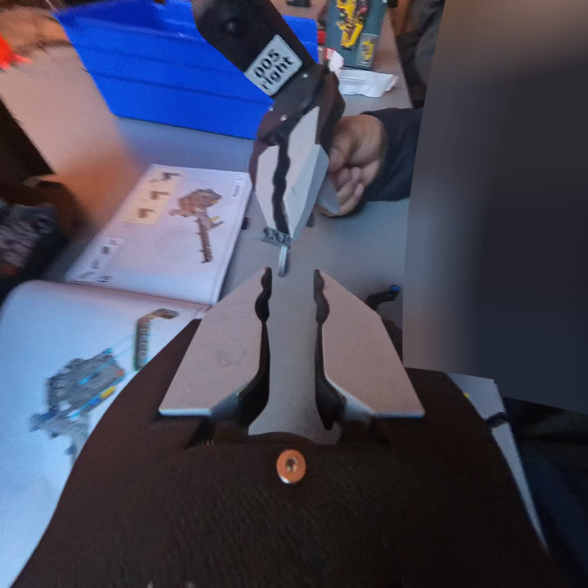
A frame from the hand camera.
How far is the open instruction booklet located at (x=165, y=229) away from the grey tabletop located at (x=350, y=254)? 7.4 in.
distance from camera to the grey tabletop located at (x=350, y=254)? 9.9 in.
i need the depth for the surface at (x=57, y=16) 11.0 in.
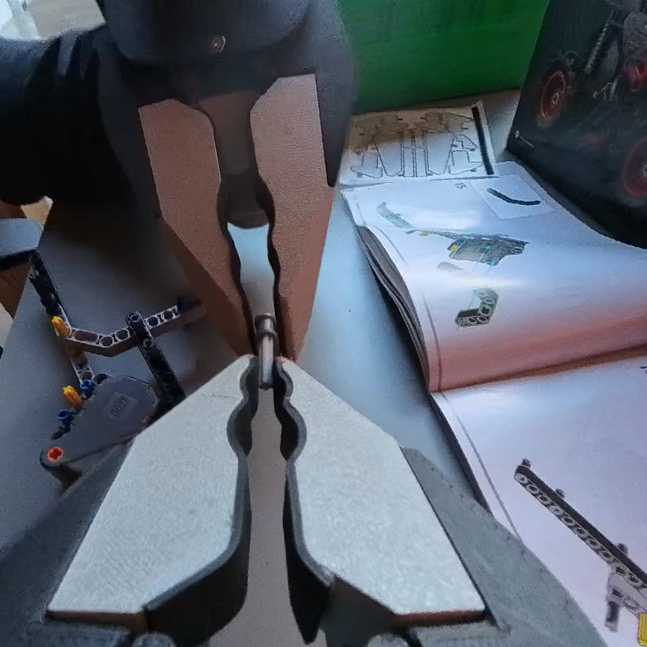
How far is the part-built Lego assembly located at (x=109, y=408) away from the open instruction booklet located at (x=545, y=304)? 7.8 in.
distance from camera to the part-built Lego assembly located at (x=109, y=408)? 6.9 in.
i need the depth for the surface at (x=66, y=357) 9.5 in.
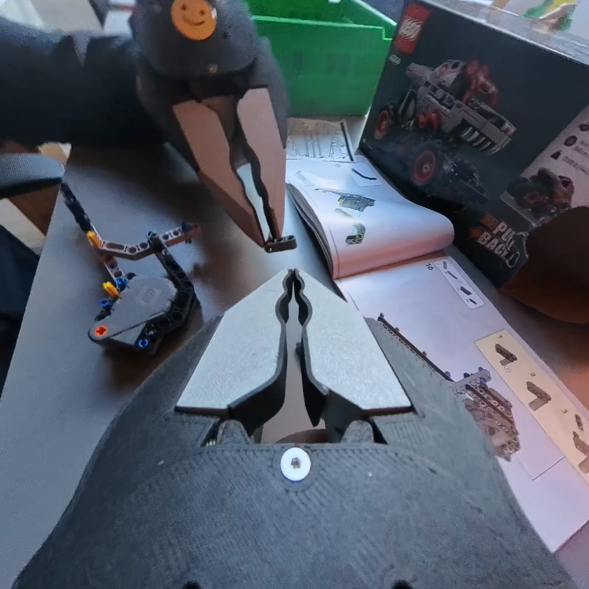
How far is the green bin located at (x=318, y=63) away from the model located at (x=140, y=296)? 14.9 in.
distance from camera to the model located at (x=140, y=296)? 6.1 in.
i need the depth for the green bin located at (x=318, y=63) 13.0 in.
